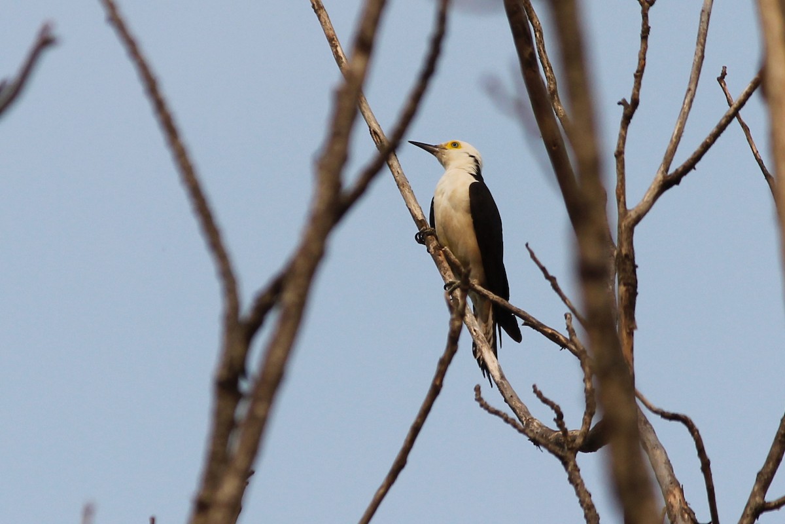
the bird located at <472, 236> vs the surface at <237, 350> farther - the bird located at <472, 236>
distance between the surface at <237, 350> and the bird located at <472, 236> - 70.5 centimetres
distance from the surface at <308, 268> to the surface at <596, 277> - 12.1 centimetres
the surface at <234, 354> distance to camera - 60.7 centimetres
